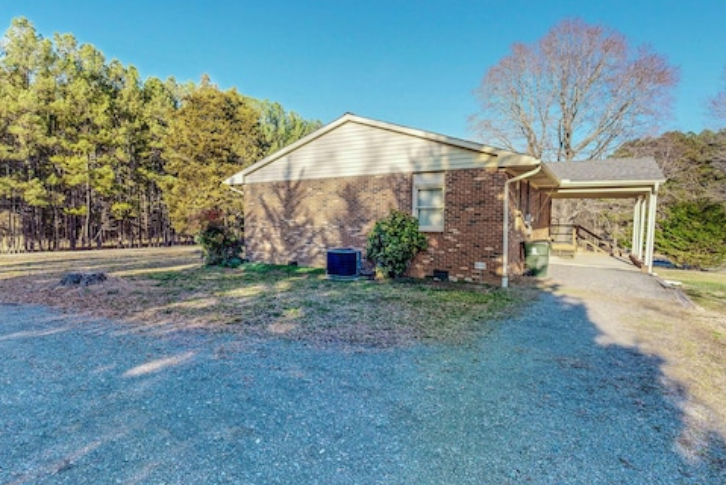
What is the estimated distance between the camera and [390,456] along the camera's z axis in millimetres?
2729

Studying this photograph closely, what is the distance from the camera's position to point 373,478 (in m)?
2.48

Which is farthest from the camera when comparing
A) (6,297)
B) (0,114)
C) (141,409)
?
(0,114)

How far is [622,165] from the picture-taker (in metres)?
15.6

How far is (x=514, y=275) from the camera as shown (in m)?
11.3

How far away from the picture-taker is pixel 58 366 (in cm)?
415

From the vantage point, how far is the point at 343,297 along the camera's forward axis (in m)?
8.33

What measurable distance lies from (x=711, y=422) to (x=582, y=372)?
111 cm

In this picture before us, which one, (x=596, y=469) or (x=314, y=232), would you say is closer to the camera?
(x=596, y=469)

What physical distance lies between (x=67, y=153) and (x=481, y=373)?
26.6 metres

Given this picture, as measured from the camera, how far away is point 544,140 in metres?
27.4

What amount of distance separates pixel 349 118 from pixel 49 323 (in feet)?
27.9

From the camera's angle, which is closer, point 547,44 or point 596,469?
point 596,469

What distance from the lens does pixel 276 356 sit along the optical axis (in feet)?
15.4

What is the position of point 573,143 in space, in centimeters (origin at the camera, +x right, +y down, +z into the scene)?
(1257, -599, 2719)

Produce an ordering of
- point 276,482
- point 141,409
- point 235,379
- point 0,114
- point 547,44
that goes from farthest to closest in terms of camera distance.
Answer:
point 547,44 > point 0,114 > point 235,379 > point 141,409 > point 276,482

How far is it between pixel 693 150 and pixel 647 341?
3359cm

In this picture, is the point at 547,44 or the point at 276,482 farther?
the point at 547,44

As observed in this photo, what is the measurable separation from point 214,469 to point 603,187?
15.1 metres

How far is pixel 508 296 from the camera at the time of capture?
884cm

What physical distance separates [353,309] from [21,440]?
509 centimetres

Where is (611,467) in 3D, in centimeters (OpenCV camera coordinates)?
(153, 141, 278)

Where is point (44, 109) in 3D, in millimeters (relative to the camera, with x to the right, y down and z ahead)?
(-17247, -7179, 21077)
